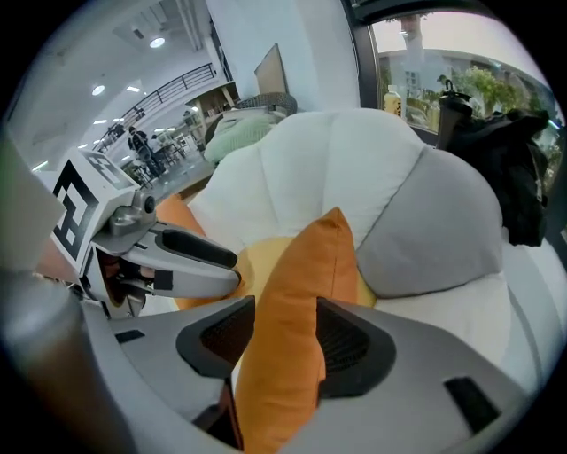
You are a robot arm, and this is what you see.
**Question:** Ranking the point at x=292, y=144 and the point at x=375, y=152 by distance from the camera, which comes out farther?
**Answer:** the point at x=292, y=144

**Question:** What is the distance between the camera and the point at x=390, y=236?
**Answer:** 23.0 cm

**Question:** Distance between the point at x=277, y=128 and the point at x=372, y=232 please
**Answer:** 41.2 cm

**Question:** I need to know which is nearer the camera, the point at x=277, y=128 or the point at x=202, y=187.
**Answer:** the point at x=277, y=128

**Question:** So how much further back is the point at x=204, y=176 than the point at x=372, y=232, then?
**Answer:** 97.6 cm

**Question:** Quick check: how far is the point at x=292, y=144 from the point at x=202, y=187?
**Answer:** 130.2 cm

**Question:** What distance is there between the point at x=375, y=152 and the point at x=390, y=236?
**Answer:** 18.1 cm

